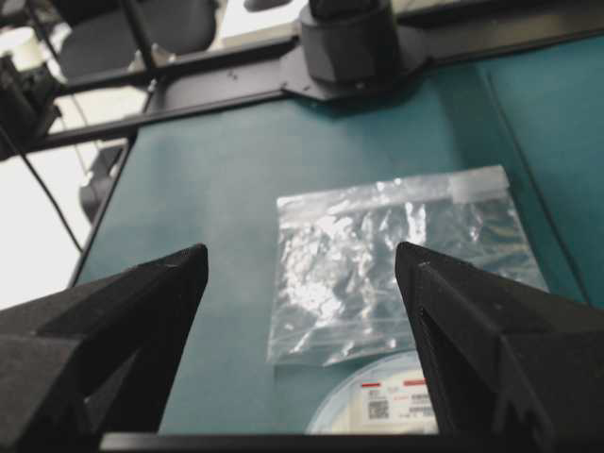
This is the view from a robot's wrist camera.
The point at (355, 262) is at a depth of 540 mm.
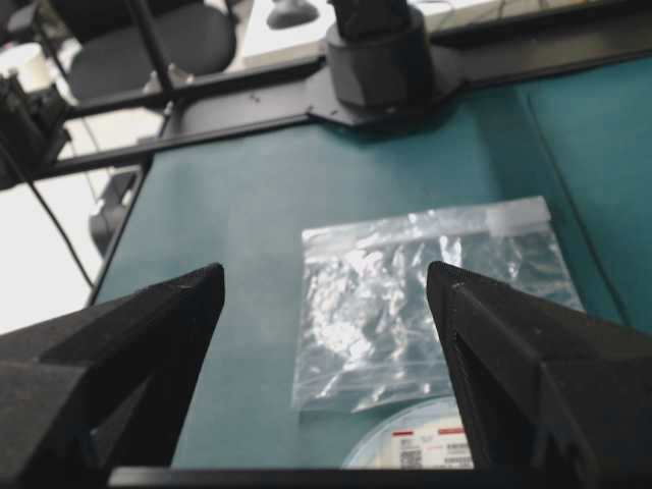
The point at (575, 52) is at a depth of 785 mm.
